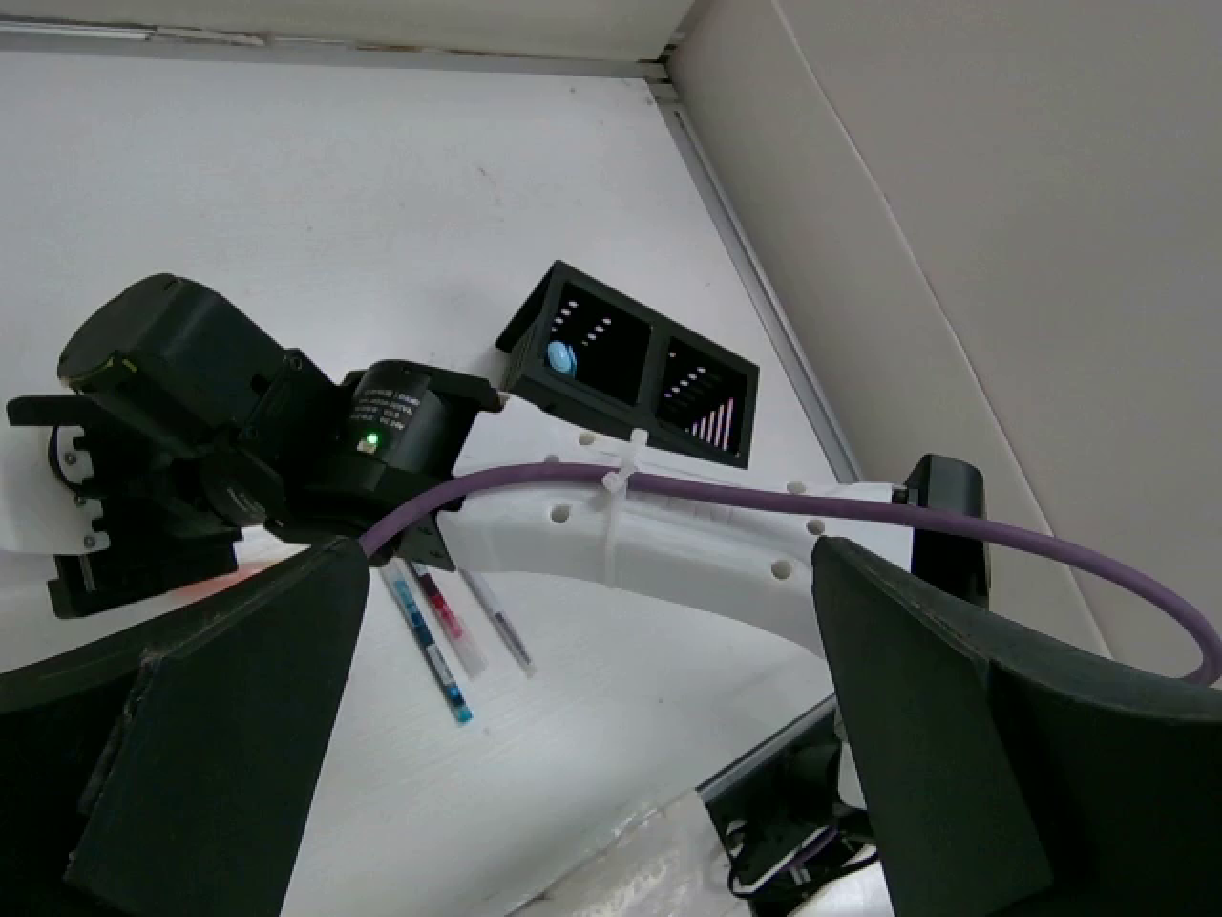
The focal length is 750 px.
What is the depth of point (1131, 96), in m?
0.574
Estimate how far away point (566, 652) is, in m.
0.584
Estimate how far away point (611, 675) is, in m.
0.596
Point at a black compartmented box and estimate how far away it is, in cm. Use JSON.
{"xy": [600, 362], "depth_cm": 60.7}
